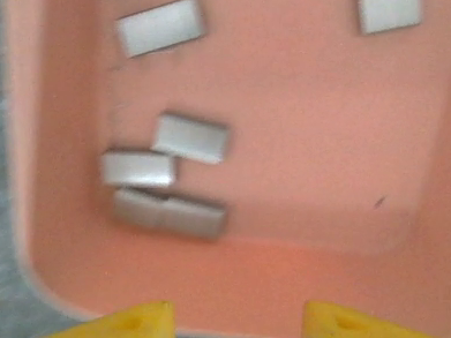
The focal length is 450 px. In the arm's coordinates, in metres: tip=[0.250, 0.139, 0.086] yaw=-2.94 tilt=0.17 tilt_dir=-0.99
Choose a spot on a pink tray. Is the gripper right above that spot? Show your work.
Pink tray: pixel (375, 181)
Going straight down, the gripper lands at: (251, 192)
Offset right in the image ≈ 0.044 m
Offset up in the image ≈ 0.004 m
Image right, in the arm's axes = (cos(yaw), sin(yaw)) = (cos(-2.94), sin(-2.94)) = (-0.980, -0.200)
Image up, in the arm's axes = (-sin(yaw), cos(yaw)) = (0.200, -0.980)
Move = offset right * image right + offset up * image up = 0.044 * (-0.980, -0.200) + 0.004 * (0.200, -0.980) = (-0.042, -0.013) m
New position = tip + move = (0.250, 0.139) + (-0.042, -0.013) = (0.208, 0.126) m
Distance to move = sqrt((-0.042)^2 + (-0.013)^2) = 0.044 m
Lined up (within 0.02 m)? 0.044 >= 0.02, so no
